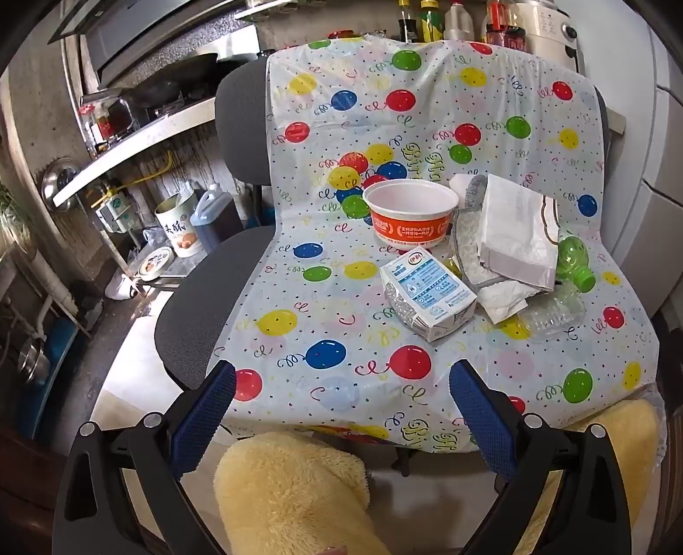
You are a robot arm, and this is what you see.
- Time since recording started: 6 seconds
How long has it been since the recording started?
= It has been 6 seconds since the recording started.
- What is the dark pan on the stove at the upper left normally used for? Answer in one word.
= Cooking
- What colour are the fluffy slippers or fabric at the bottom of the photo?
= Pale yellow
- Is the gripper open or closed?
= The gripper is open.
- What is the distance between the camera and the orange-and-white paper bowl near (411, 219)? I need it in cm.
= 34
